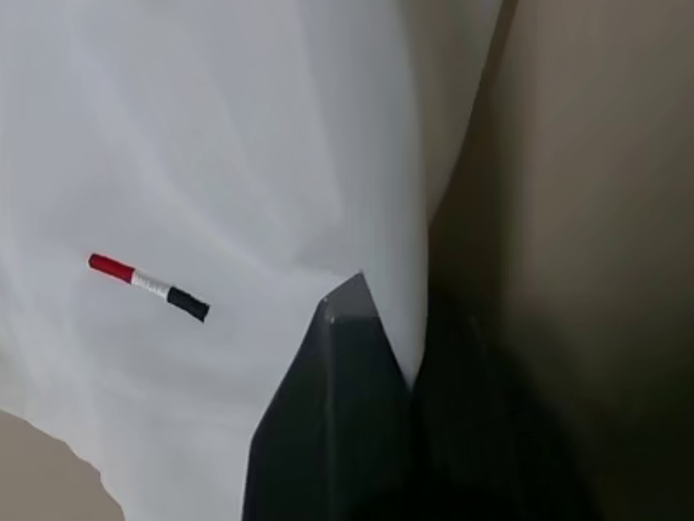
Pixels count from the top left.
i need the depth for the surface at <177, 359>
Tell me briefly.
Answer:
That's 129mm.
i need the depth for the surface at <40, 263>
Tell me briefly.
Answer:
That's 162mm.
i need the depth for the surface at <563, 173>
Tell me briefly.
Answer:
That's 79mm.
